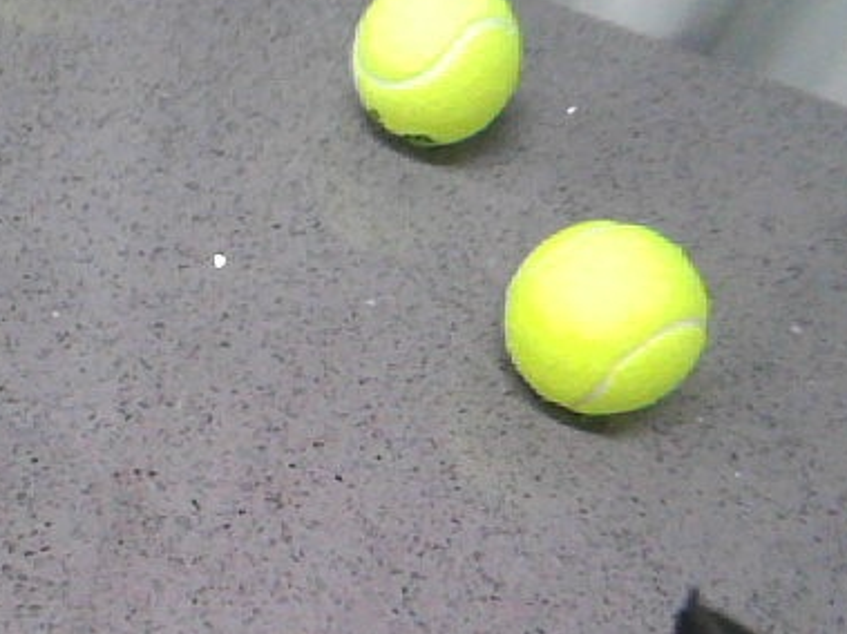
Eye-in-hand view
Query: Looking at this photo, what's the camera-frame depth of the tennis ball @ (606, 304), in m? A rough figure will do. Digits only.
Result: 0.36
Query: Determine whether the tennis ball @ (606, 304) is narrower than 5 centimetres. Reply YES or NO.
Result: NO
